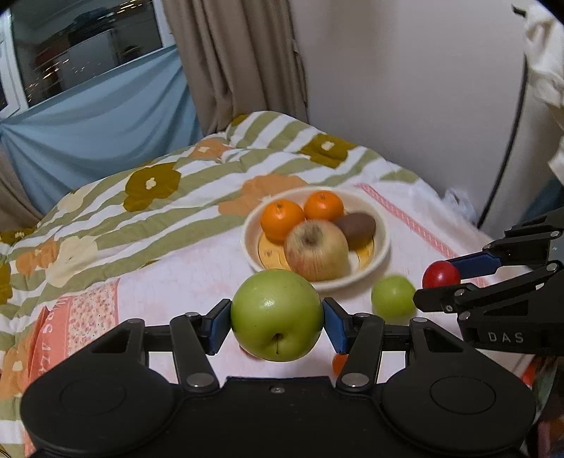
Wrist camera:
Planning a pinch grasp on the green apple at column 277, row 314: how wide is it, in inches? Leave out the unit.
1.9

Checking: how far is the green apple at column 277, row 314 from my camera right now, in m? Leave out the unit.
0.122

